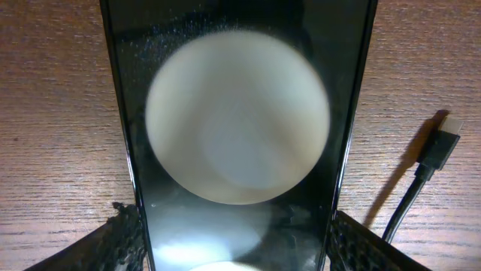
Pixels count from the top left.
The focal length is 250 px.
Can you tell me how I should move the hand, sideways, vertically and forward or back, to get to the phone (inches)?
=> 0.4 right, 0.0 down, 0.3 back
